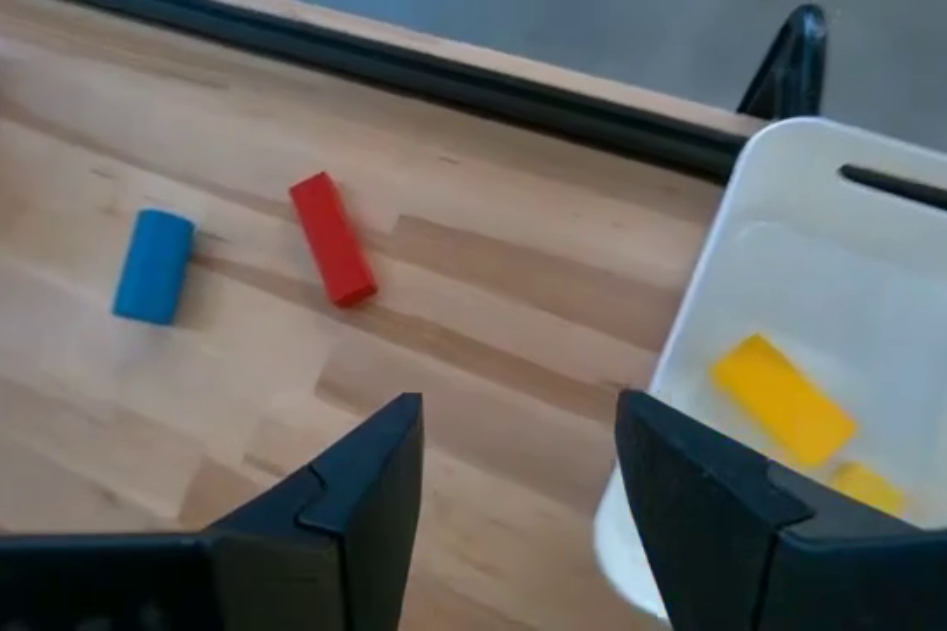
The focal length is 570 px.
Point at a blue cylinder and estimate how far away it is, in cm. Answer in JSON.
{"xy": [148, 297], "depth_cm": 31.6}
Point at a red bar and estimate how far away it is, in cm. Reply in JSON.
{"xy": [339, 255], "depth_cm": 31.6}
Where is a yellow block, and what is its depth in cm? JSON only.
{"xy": [754, 374], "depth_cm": 27.1}
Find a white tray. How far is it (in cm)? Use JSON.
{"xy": [872, 279], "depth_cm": 28.4}
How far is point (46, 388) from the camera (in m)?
0.34
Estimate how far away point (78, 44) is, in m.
0.40
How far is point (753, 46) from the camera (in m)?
1.24
